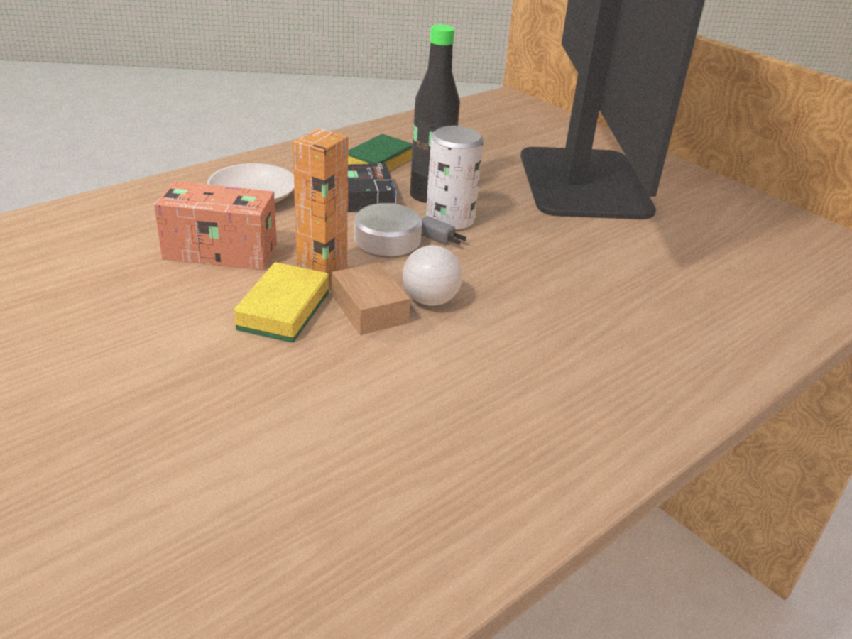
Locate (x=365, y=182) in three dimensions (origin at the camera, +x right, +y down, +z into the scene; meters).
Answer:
(-0.082, -0.187, 1.098)

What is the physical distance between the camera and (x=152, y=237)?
1003 mm

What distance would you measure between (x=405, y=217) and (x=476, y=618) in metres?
0.55

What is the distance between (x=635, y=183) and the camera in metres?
1.20

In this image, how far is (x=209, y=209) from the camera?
0.92 meters

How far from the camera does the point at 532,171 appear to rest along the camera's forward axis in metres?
1.21

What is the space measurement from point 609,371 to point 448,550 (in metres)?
0.29

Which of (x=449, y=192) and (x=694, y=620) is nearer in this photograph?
(x=449, y=192)

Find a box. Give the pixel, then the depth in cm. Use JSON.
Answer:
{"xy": [369, 186], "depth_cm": 108.8}

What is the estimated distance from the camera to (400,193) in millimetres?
1145

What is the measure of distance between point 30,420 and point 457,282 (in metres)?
0.44

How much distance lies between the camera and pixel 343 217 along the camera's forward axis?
91.6 centimetres

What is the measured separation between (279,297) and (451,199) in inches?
11.26

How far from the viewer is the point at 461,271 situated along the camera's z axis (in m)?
0.90

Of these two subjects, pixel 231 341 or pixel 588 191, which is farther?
pixel 588 191

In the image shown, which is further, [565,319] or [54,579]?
[565,319]

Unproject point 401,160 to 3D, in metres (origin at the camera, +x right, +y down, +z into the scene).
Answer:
(-0.037, -0.239, 1.217)

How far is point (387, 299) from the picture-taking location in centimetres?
86.4

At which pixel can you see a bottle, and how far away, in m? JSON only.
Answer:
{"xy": [433, 106], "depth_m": 1.046}
